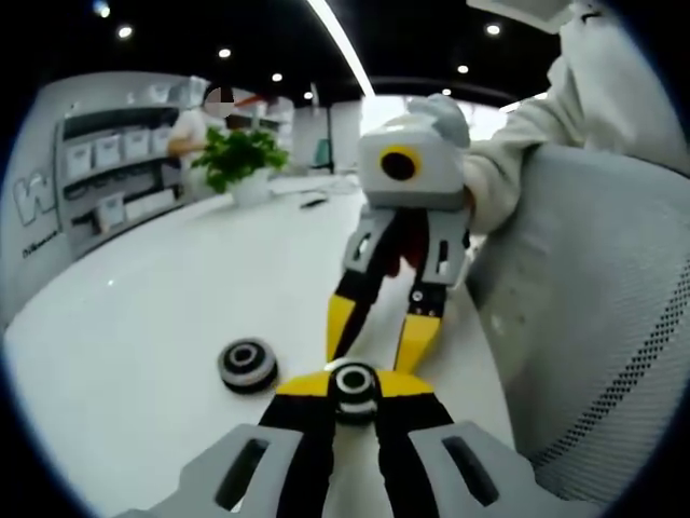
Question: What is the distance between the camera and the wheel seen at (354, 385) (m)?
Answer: 0.117 m

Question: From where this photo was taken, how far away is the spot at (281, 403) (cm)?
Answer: 7.2 cm

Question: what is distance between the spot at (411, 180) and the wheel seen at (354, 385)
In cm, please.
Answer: 13.2 cm

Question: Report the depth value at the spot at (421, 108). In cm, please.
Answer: 13.3 cm

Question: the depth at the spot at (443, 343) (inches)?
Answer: 6.5 in

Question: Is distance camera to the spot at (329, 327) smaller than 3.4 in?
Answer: no

